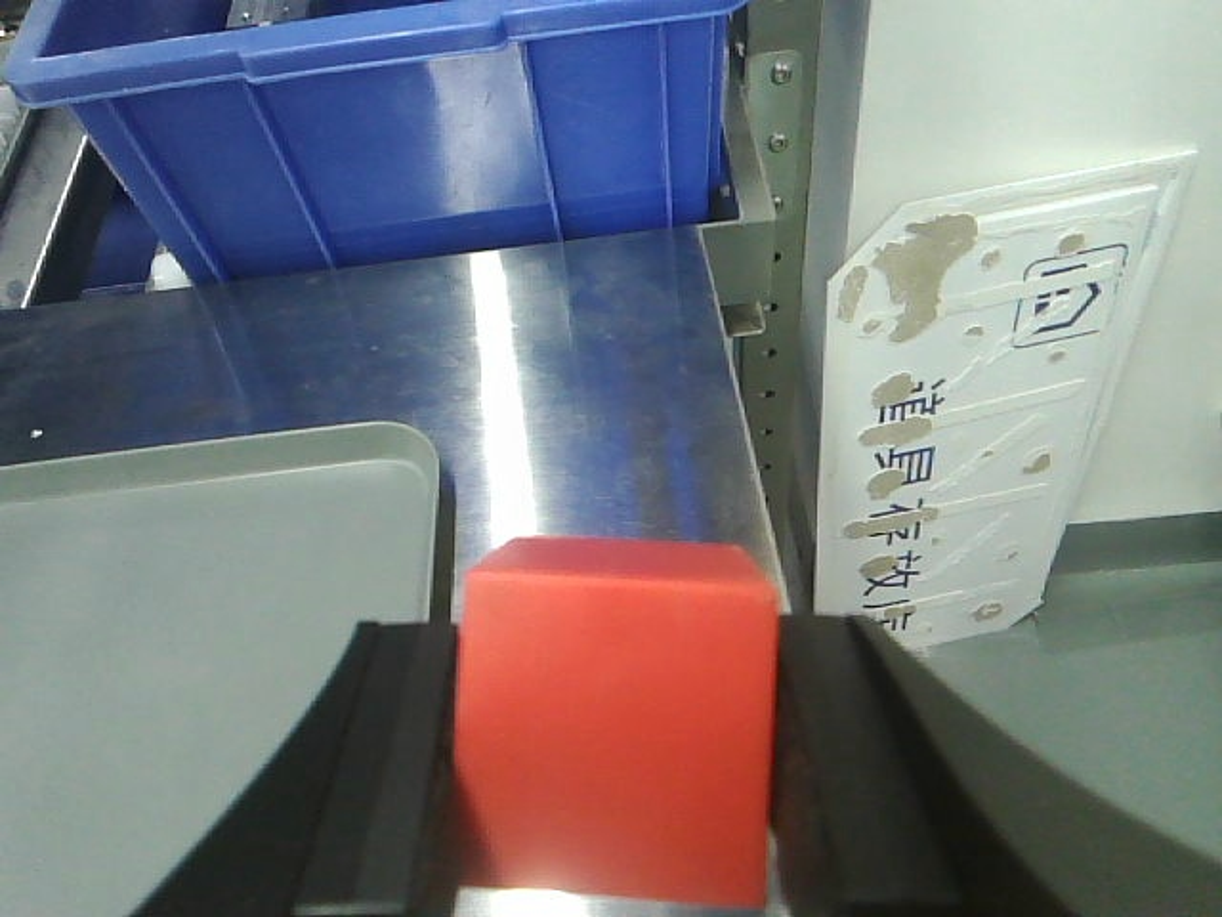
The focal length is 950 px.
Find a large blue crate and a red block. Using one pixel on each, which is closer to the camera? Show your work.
Large blue crate: pixel (380, 136), depth ≈ 48.7 cm
Red block: pixel (611, 669), depth ≈ 9.6 cm
Compare the depths: 9.6 < 48.7
Closer to the camera: red block
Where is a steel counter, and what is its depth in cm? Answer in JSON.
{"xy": [575, 365], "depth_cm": 46.4}
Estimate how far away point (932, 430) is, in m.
0.931
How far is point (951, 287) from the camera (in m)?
0.823
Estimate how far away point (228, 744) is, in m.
0.343
